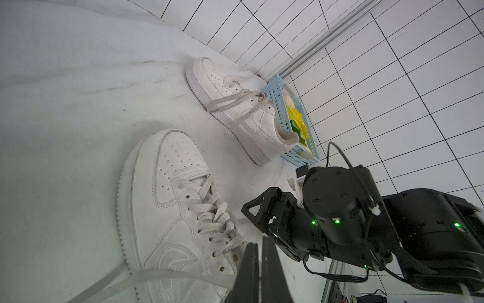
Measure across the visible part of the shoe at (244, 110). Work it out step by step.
Physical span ≈ 25.9 cm
Endpoints: (197, 59), (283, 153)
Span in pixels = √((283 − 197)² + (153 − 59)²) = 127 px
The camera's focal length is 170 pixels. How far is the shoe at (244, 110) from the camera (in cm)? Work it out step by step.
Distance = focal length × physical span / span in pixels = 170 × 25.9 / 127 = 34.7 cm
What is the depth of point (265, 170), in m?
0.47
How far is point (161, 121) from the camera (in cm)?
26.8
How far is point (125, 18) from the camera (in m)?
0.29
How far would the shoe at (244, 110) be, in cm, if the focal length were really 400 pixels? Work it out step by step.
Distance = focal length × physical span / span in pixels = 400 × 25.9 / 127 = 81.6 cm
